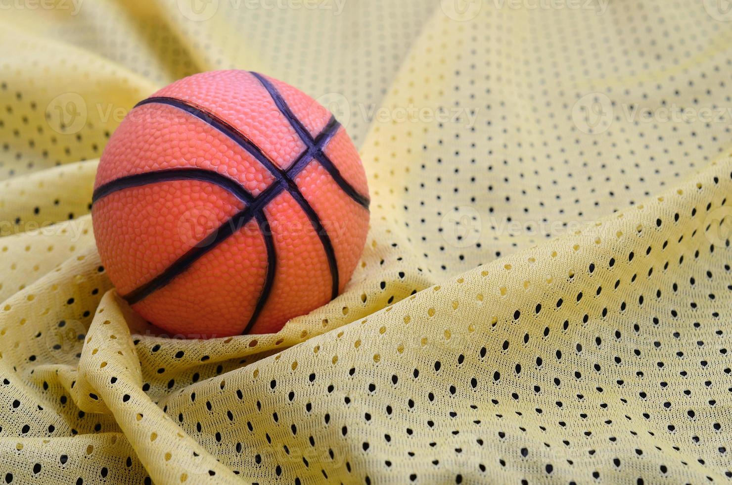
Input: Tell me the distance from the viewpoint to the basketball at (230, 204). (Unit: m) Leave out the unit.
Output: 0.181
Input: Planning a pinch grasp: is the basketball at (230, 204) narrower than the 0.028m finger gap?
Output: No
